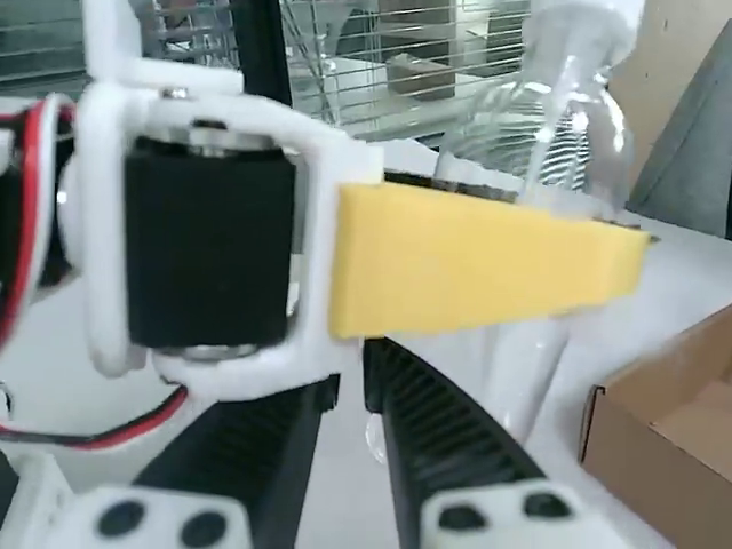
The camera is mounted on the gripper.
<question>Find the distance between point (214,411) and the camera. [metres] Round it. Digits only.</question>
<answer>0.10</answer>
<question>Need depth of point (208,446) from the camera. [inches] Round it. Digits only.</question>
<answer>4</answer>
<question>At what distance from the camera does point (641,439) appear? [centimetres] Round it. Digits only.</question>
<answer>23</answer>
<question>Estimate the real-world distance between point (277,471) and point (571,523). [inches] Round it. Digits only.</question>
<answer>2</answer>
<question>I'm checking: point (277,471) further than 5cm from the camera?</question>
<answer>Yes</answer>
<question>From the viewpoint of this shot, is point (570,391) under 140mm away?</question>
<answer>No</answer>
